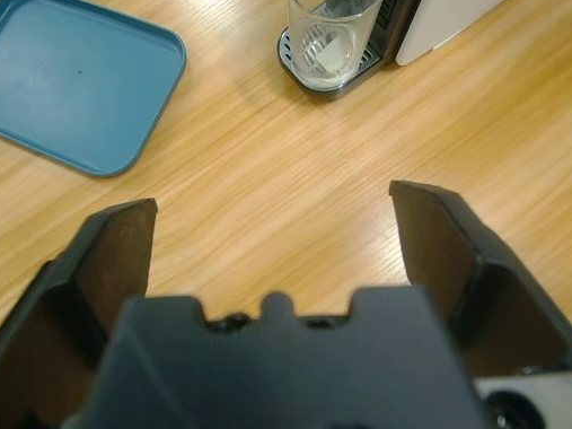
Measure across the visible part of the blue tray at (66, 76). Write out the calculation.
Physical size ≈ 17.1 cm
Opposite edges: (31, 148), (94, 5)
Apparent size = √((94 - 31)² + (148 - 5)²) = 156 px
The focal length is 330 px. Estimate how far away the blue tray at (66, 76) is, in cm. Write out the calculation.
Distance from the camera = focal length · physical size / apparent size = 330 · 17.1 / 156 = 36.2 cm
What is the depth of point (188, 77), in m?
0.35
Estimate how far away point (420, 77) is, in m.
0.34
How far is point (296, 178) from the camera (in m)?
0.32
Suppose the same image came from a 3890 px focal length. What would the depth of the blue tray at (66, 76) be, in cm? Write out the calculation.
Distance from the camera = focal length · physical size / apparent size = 3890 · 17.1 / 156 = 426.4 cm
